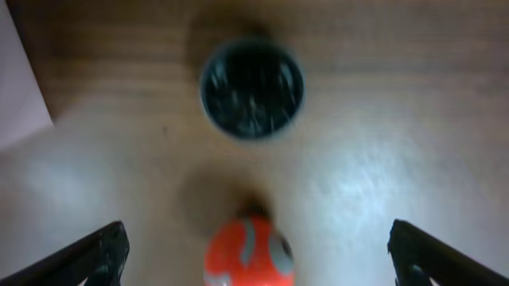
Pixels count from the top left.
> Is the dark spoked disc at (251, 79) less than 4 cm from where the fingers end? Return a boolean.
False
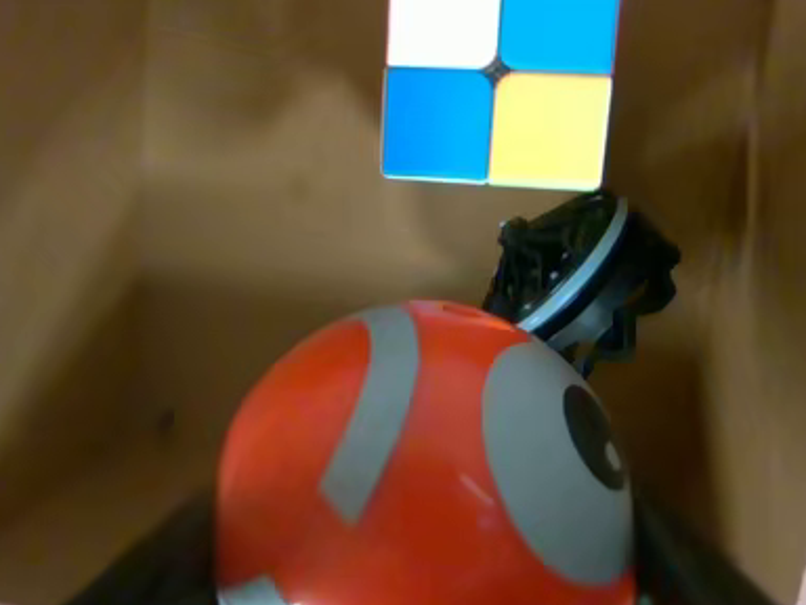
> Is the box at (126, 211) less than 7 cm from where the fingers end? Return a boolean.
False
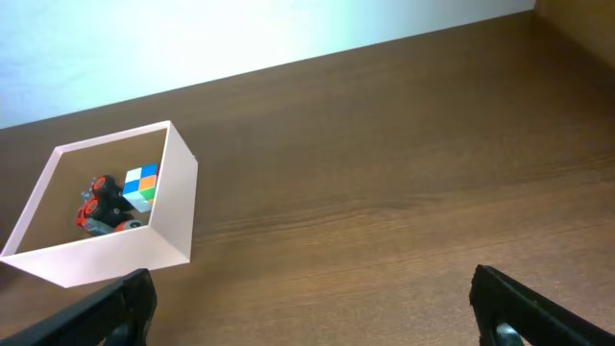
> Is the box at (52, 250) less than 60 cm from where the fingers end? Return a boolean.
True
